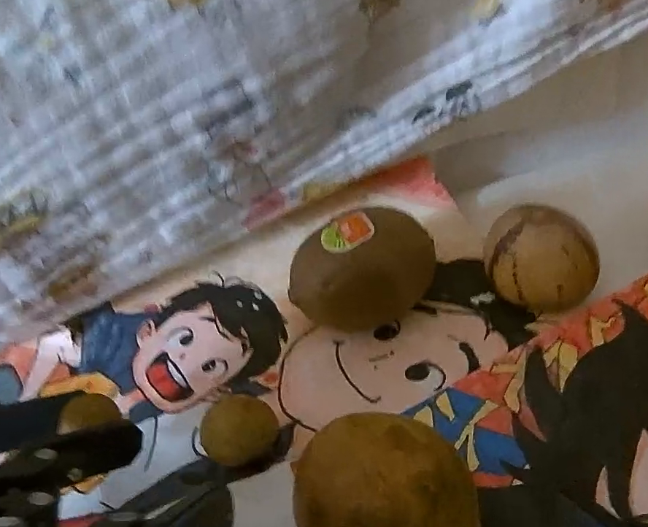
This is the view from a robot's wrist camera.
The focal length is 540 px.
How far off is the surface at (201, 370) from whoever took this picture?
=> Roughly 24.8 centimeters.
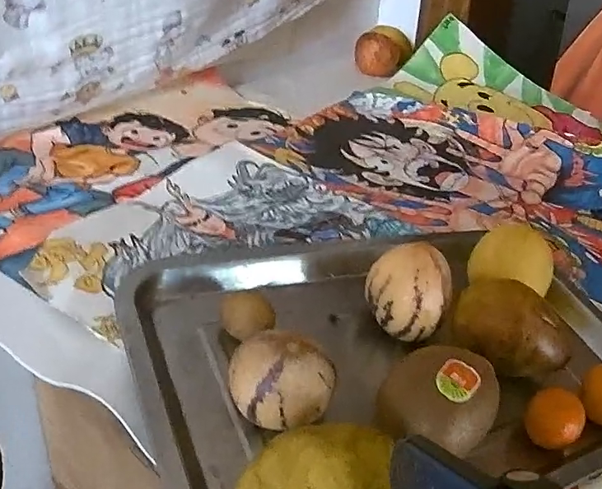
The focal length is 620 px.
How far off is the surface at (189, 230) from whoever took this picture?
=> Roughly 42.1 centimeters.
